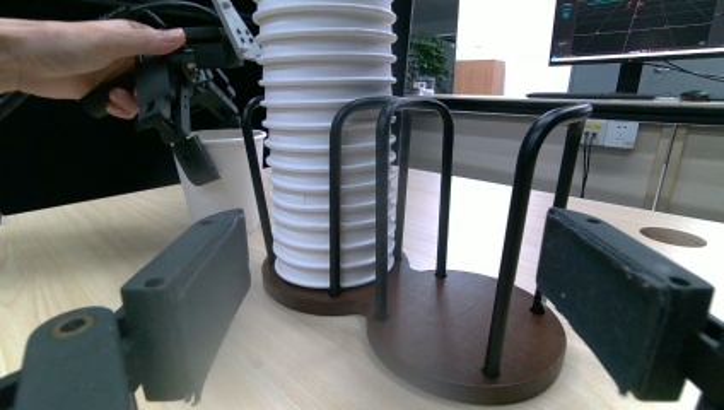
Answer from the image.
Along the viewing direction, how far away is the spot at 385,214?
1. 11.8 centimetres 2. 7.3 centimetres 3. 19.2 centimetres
3
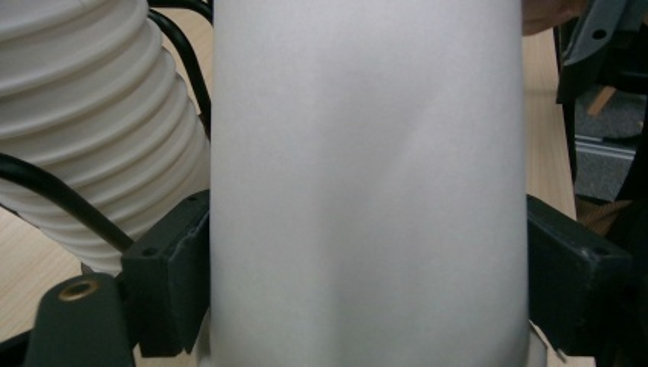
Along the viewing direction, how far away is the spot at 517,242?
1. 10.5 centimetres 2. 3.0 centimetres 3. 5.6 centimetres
3
